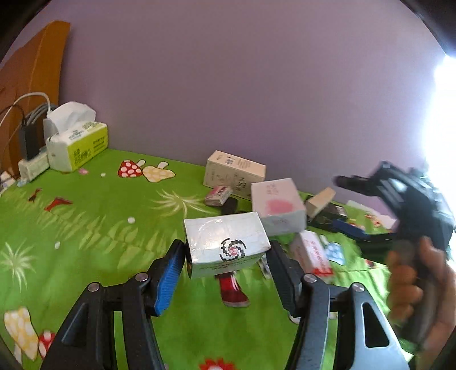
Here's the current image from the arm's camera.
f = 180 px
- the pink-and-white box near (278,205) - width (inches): 2.6
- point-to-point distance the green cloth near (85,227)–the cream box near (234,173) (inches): 9.2
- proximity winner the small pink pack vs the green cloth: green cloth
